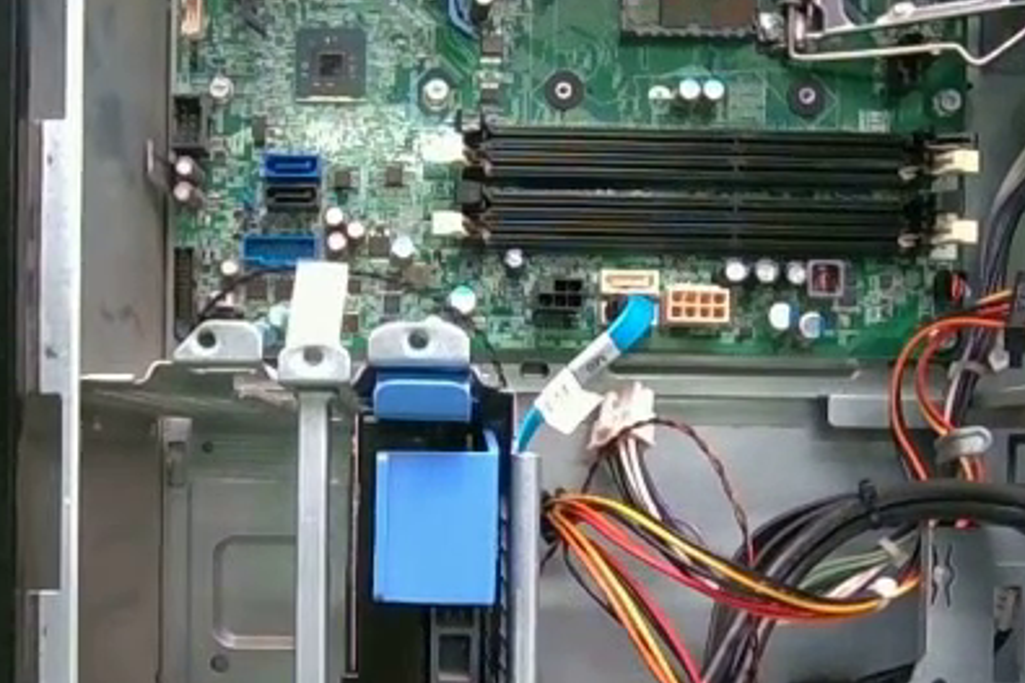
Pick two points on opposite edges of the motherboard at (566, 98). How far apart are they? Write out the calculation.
Actual span: about 24.0 cm
Endpoints: (175, 98), (964, 98)
Span in pixels = 964 - 175 = 789 px
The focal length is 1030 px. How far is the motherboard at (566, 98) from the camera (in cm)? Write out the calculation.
Distance = focal length * actual span / span in pixels = 1030 * 24.0 / 789 = 31.3 cm
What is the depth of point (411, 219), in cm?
31.4
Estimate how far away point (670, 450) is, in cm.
32.6
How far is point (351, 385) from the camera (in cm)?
17.7
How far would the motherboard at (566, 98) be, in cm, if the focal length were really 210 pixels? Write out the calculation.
Distance = focal length * actual span / span in pixels = 210 * 24.0 / 789 = 6.4 cm
